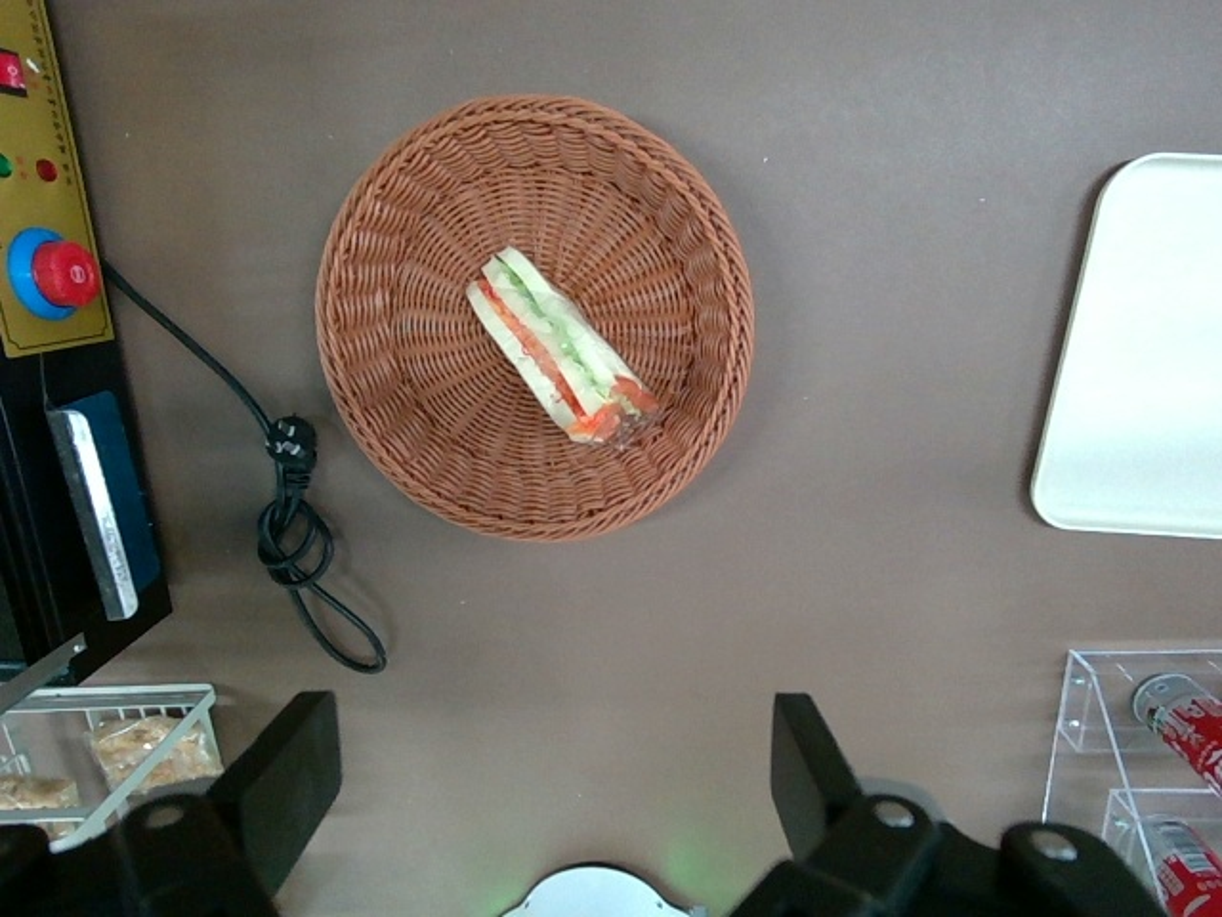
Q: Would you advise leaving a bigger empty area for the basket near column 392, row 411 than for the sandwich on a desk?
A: Yes.
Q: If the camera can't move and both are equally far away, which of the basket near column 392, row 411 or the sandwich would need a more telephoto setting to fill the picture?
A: The sandwich.
